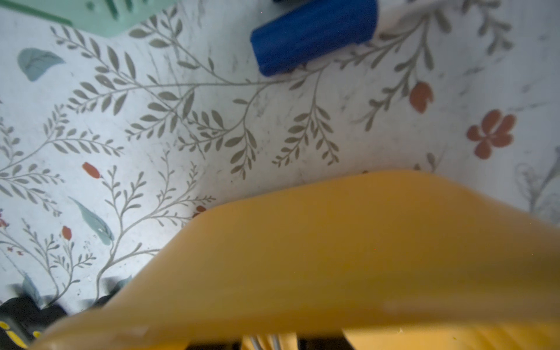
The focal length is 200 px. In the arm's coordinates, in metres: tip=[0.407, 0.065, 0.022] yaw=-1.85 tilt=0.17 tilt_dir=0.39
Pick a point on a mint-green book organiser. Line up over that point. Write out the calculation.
Mint-green book organiser: pixel (103, 17)
Going straight down, the gripper lands at: (275, 259)
Offset right in the image ≈ -0.059 m
Offset up in the image ≈ 0.104 m
Image right, in the arm's axes = (cos(yaw), sin(yaw)) = (cos(-1.85), sin(-1.85)) = (-0.276, -0.961)
Image up, in the arm's axes = (-sin(yaw), cos(yaw)) = (0.961, -0.276)
Move = offset right × image right + offset up × image up = -0.059 × (-0.276, -0.961) + 0.104 × (0.961, -0.276) = (0.116, 0.028) m
Goal = tip + move = (0.407, 0.065) + (0.116, 0.028) = (0.523, 0.093) m
Length of the move = √(0.116² + 0.028²) = 0.119 m
Lined up to begin with (within 0.02 m)? 0.119 ≥ 0.02, so no
